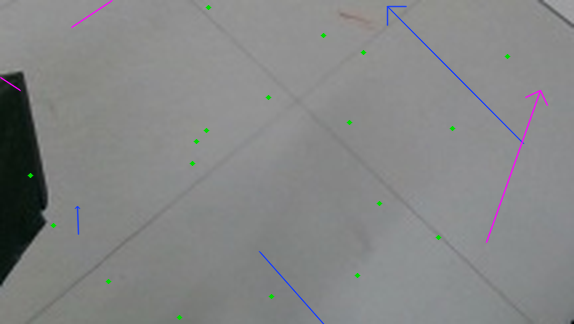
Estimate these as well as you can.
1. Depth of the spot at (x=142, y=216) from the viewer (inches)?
6.7 in
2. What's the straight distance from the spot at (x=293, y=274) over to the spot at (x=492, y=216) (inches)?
2.6 in
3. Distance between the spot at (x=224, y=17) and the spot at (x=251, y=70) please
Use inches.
0.9 in
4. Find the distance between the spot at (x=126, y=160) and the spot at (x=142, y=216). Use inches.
0.7 in
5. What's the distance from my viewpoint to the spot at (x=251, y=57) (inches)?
7.8 in
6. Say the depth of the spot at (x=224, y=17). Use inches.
8.0 in
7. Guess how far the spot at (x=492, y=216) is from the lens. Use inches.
7.2 in
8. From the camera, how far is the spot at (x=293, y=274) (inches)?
6.7 in
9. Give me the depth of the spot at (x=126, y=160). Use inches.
7.0 in
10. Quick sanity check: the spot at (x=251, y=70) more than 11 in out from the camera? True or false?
false
